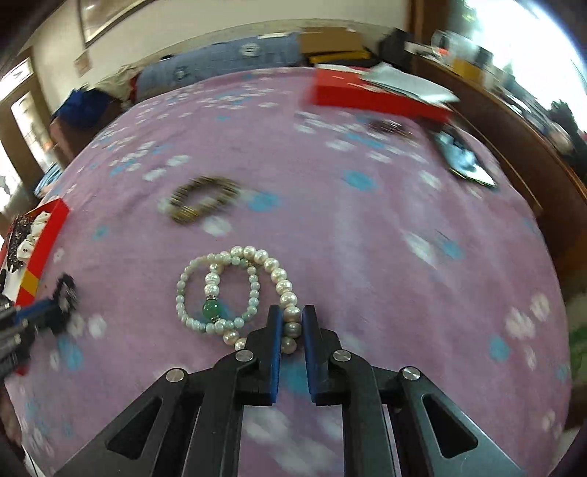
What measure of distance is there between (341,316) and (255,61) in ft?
5.33

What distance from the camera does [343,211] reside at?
0.17m

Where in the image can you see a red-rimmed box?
(46, 235)

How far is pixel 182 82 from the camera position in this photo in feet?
3.88

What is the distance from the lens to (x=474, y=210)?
0.546ft

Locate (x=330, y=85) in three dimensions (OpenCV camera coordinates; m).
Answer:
(0.063, -0.259, 0.274)

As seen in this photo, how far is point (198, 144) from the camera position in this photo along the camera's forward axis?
254 mm

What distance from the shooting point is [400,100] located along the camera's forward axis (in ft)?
0.85

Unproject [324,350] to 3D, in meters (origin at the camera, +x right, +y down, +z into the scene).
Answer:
(0.014, 0.039, 0.083)

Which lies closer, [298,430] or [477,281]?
[298,430]

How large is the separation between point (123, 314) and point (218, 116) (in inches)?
12.53

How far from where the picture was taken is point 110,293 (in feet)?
0.47

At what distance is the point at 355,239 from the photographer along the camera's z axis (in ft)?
0.51

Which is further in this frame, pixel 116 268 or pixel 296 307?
pixel 116 268

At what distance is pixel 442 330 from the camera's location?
11.5 cm

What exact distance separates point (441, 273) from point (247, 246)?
14.2cm

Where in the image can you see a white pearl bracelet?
(279,279)

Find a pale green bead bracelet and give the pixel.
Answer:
[217, 294]

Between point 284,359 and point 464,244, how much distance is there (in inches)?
6.51

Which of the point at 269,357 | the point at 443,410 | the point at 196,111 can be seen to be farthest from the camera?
the point at 196,111

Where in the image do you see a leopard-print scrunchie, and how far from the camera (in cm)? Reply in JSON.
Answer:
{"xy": [200, 200], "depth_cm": 19.1}
